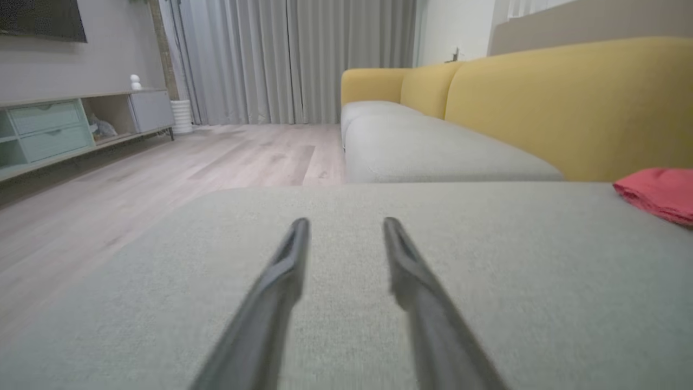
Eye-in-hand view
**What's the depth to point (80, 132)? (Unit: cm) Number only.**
161.4

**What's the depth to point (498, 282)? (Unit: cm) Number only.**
23.9

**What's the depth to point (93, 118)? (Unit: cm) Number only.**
195.2

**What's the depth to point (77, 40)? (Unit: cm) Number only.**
180.0

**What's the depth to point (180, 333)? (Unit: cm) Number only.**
20.3

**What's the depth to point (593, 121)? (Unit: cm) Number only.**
64.5

